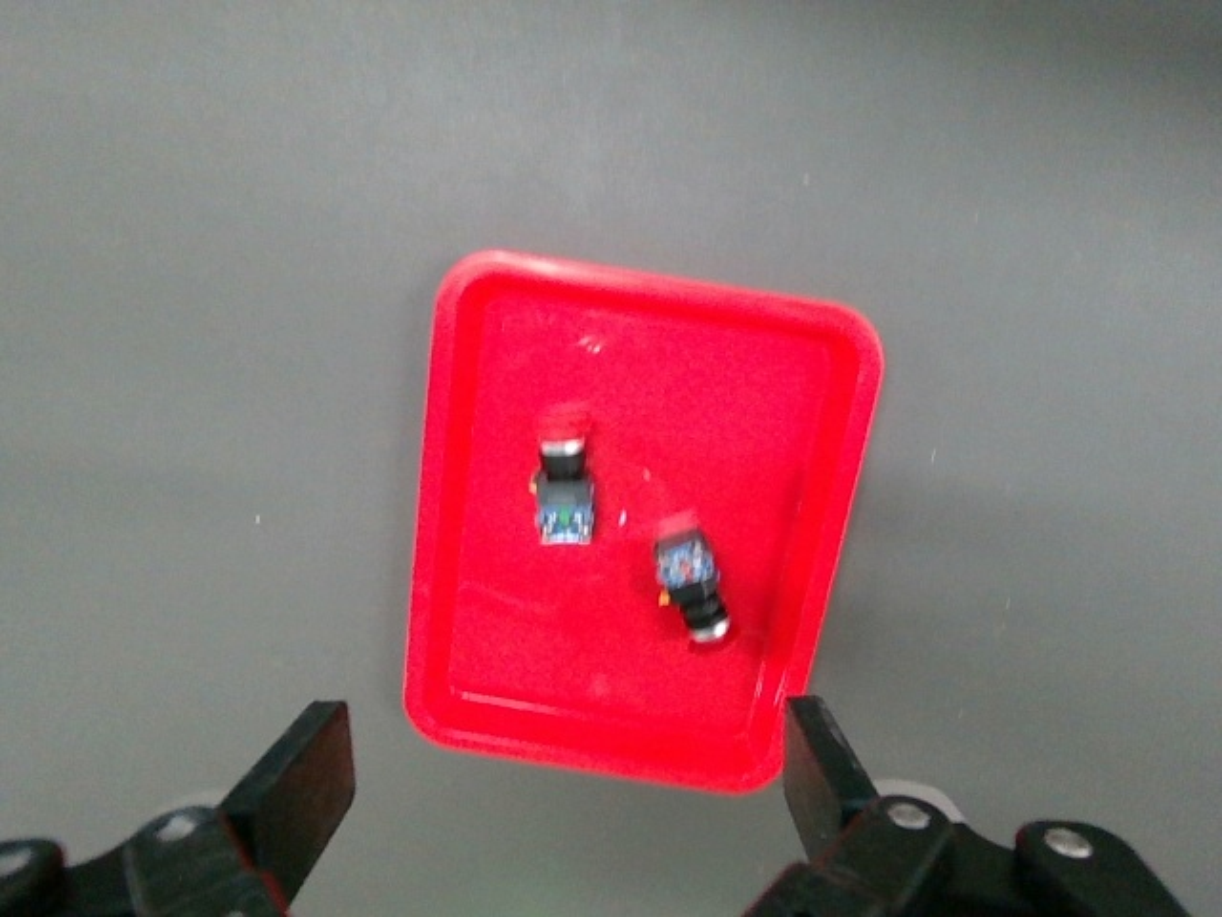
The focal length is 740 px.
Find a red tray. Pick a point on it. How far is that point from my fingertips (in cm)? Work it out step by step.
Where the fingertips would meet: at (570, 746), depth ≈ 16.4 cm
Red tray: at (631, 365), depth ≈ 46.5 cm
Ahead = object depth − fingertip depth = 46.5 − 16.4 = 30.1 cm
Right of the fingertips ≈ 1.9 cm
Down from the fingertips ≈ -12.5 cm
Total distance = √(ahead² + right² + down²) = √(30.1² + 1.9² + (-12.5)²) = 32.6 cm
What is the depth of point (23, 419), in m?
0.49
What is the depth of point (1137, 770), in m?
0.52
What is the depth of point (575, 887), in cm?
56.4
